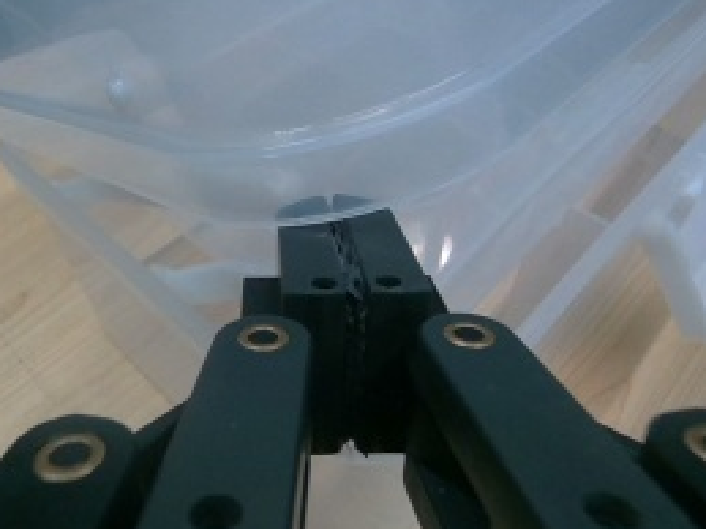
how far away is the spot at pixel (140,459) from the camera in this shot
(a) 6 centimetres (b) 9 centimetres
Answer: (a) 6 centimetres
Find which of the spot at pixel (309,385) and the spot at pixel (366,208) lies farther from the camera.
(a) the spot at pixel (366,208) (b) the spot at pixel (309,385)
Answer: (a) the spot at pixel (366,208)
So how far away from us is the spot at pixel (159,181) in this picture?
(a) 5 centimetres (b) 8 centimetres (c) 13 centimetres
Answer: (c) 13 centimetres
